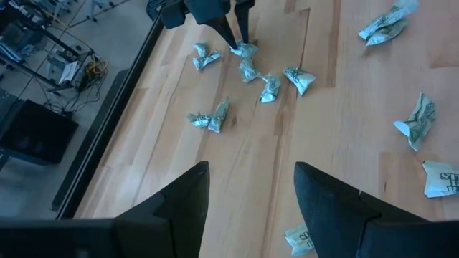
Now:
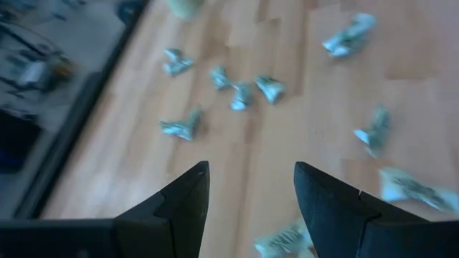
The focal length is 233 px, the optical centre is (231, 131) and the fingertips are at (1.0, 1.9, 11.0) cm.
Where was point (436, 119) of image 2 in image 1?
out of view
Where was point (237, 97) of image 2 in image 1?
[266, 89]
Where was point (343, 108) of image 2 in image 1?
[381, 99]
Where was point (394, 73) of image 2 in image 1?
[439, 60]
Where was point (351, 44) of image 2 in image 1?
[388, 31]
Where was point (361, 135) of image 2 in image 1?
[400, 127]
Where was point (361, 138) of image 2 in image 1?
[401, 130]
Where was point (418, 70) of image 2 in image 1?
out of view
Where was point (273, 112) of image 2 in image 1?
[304, 104]
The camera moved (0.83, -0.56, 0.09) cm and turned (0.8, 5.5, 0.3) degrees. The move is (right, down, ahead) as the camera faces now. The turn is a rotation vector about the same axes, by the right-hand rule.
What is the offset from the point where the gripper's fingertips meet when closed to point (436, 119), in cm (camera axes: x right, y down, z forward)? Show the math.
Match in image 1: out of view, so can't triangulate
Depth by eye ≈ 21.4 cm
Right of the camera ≈ 19.1 cm
Down from the camera ≈ -1.1 cm
From the fingertips = (right, down, depth) - fingertips = (19.1, -1.1, 21.4) - (1.0, 1.9, 11.0) = (18.1, -3.0, 10.4) cm
Between the fingers? no
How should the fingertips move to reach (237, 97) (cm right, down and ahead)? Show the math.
Match in image 1: (266, 89)
Lens distortion: small
With the camera's turn undone = (266, 89) rotated by (-0.8, -5.5, -0.3) degrees = (243, 93)
Parallax in x = 243 - 237 = 6 px, too small to triangulate
Depth by eye ≈ 30.8 cm
Right of the camera = (x - centre x) * depth / focal length = (237 - 231) * 30.8 / 233 = 0.8 cm
Down from the camera = (y - centre y) * depth / focal length = (97 - 131) * 30.8 / 233 = -4.5 cm
From the fingertips = (right, down, depth) - fingertips = (0.8, -4.5, 30.8) - (1.0, 1.9, 11.0) = (-0.2, -6.4, 19.8) cm
Between the fingers? no
